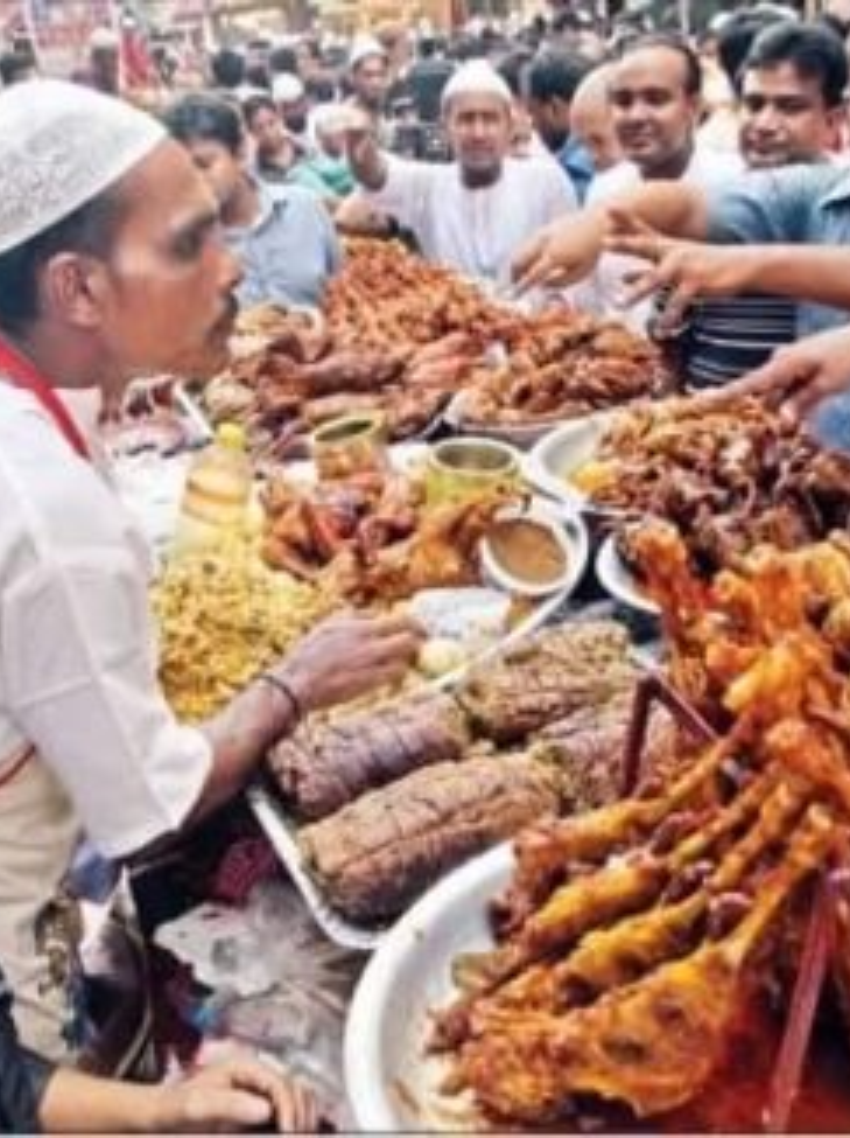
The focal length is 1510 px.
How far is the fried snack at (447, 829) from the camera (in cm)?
168.9
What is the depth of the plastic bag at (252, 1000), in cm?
168.7
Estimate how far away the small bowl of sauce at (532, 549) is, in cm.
218.6
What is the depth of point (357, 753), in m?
1.827
